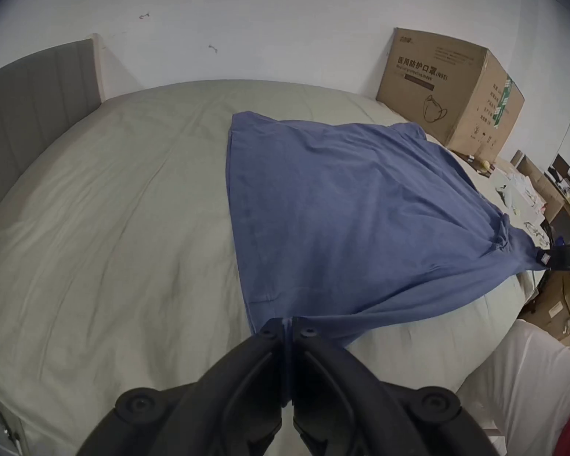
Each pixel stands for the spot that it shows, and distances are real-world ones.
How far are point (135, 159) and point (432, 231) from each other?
47.8 cm

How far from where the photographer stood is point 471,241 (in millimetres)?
248

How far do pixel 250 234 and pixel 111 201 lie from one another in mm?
203

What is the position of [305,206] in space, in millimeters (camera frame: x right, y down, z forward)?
(23, -25, 243)

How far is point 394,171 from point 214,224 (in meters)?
0.314

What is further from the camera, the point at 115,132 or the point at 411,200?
the point at 115,132

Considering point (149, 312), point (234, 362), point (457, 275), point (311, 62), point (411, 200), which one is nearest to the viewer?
point (234, 362)

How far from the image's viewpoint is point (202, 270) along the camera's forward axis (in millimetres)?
176

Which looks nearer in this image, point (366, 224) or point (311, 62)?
point (366, 224)

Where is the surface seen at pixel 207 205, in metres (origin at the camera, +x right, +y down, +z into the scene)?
(-0.089, -0.027, 0.231)

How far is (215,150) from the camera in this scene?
31.6cm

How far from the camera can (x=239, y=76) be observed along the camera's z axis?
2.734ft

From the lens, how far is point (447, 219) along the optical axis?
10.88 inches

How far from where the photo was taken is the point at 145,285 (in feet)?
0.511

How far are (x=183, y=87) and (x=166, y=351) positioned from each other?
0.942 metres

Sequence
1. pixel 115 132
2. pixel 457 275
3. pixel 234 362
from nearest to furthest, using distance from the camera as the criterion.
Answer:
pixel 234 362
pixel 457 275
pixel 115 132

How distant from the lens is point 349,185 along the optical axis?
287 mm

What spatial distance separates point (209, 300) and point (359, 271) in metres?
0.142

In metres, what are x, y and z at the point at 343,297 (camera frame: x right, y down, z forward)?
(0.052, 0.062, 0.176)

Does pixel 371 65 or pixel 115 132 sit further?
pixel 371 65

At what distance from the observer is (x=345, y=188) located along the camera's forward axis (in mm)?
281

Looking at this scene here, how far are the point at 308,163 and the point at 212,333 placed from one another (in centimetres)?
26.3

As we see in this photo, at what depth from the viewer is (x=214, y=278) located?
0.173 metres
